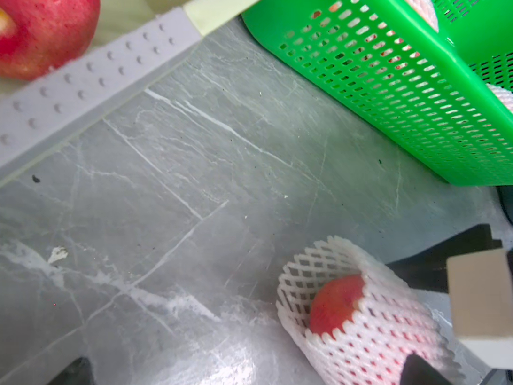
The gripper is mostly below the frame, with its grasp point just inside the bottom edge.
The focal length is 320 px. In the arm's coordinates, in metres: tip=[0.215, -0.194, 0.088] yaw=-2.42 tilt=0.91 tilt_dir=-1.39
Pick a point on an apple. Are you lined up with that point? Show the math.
Apple: at (336, 303)
Where the gripper would land if lowered vertically: (166, 341)
Offset right in the picture ~ 0.068 m
Offset up in the picture ~ 0.016 m
Picture right, in the arm's axes = (cos(yaw), sin(yaw)) = (cos(-2.42), sin(-2.42)) = (-0.751, -0.661)
Picture up, in the arm's axes = (-sin(yaw), cos(yaw)) = (0.661, -0.751)
Move = offset right * picture right + offset up * picture up = 0.068 * (-0.751, -0.661) + 0.016 * (0.661, -0.751) = (-0.040, -0.057) m
New position = tip + move = (0.215, -0.194) + (-0.040, -0.057) = (0.175, -0.251) m
Length of the move = sqrt((-0.040)**2 + (-0.057)**2) = 0.070 m
Lined up (within 0.02 m)? 0.070 >= 0.02, so no
